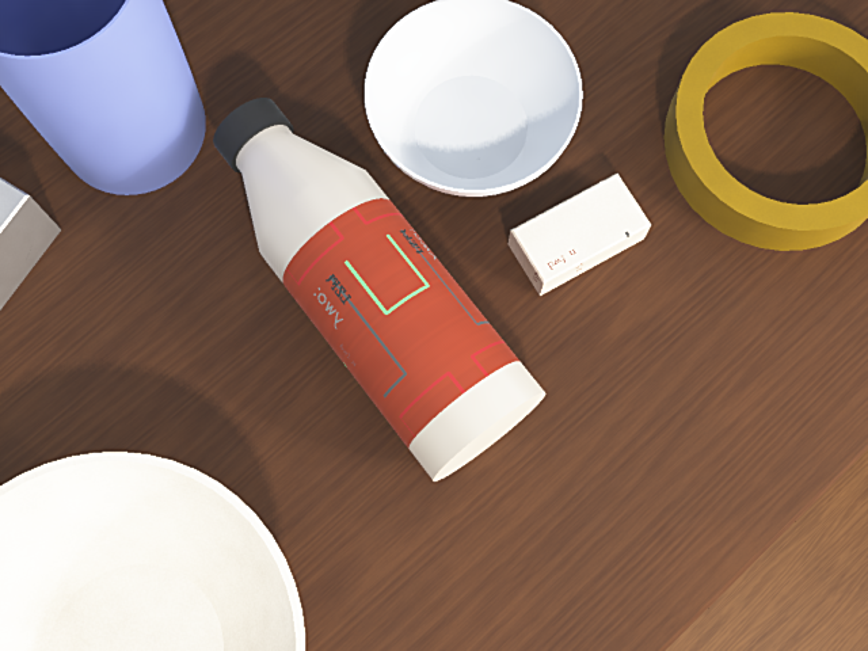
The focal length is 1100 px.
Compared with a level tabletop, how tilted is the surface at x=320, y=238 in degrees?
16
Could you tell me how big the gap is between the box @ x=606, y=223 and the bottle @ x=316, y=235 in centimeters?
3.1
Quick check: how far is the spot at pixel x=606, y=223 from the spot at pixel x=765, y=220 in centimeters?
6.3
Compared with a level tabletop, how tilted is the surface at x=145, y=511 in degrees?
53
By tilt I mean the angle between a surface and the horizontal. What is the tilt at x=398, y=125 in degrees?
51
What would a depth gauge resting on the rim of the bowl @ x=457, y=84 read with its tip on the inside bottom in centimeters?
3.1
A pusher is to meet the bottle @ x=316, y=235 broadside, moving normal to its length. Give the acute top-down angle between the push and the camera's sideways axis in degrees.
37
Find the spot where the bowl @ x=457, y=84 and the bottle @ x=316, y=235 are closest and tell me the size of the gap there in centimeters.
1.0
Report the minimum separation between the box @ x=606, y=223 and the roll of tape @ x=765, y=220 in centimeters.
2.5
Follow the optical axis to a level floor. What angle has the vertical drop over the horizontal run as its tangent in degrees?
74
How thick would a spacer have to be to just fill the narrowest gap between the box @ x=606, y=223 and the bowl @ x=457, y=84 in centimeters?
1.5
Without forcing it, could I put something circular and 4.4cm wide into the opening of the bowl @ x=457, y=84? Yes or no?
yes
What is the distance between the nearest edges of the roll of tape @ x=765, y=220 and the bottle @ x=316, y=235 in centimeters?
10.6
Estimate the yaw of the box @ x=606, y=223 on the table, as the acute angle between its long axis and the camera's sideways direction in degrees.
29
